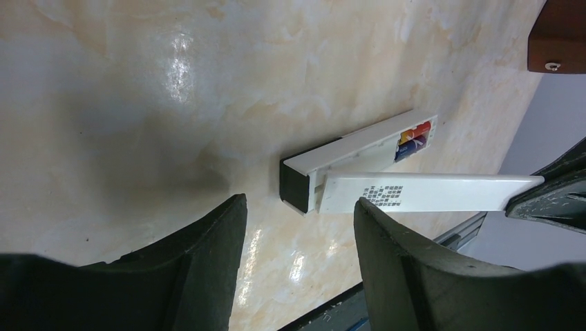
what sideways move puts the gripper in line with the dark purple battery at pixel (414, 145)? A rough figure will do. Spell it out. Answer: Right: nine centimetres
Would moving the gripper 15 centimetres in its pointing direction leave it still before the dark purple battery at pixel (414, 145)? Answer yes or no. Answer: No
